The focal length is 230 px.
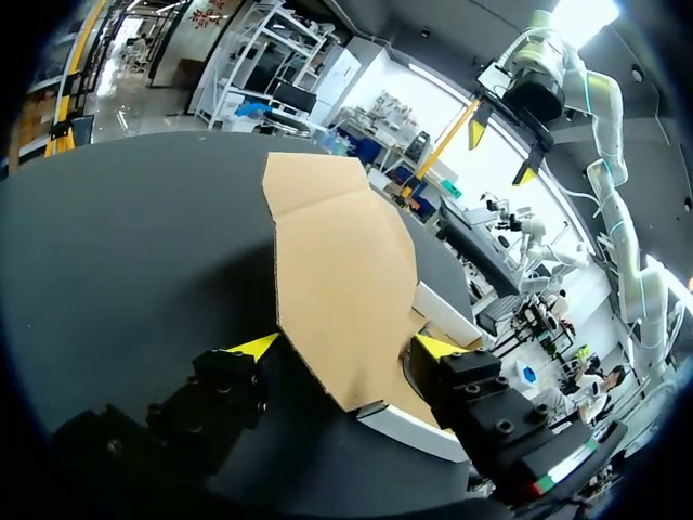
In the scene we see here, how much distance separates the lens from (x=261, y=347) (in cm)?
8.8

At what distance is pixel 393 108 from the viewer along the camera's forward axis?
413.0 centimetres

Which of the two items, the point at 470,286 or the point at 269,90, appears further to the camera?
the point at 269,90

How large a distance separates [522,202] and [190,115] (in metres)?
6.13

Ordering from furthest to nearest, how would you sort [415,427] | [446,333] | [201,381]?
[446,333] → [415,427] → [201,381]

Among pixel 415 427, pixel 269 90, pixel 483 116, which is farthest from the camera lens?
pixel 269 90

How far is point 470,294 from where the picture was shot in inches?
76.72

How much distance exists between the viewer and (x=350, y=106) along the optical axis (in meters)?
4.14

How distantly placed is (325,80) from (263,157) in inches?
152.26

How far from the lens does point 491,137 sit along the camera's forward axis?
354.4cm

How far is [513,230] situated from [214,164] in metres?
1.58

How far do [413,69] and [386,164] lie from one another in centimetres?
238.7

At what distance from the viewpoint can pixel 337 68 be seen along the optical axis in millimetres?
3027

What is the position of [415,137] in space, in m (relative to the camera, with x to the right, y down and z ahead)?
(1.387, -2.432, 4.160)

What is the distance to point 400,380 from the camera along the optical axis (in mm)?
199

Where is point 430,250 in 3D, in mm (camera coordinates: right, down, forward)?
(208, -9, 553)

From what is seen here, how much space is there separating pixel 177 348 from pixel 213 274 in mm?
78

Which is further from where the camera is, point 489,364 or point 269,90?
point 269,90

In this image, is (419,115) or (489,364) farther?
(419,115)

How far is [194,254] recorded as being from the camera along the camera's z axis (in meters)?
0.18

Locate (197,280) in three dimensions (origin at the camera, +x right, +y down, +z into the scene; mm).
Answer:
(-127, 22, 162)

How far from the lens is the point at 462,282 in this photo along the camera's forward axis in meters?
0.54

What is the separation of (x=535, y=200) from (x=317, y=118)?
4.84m
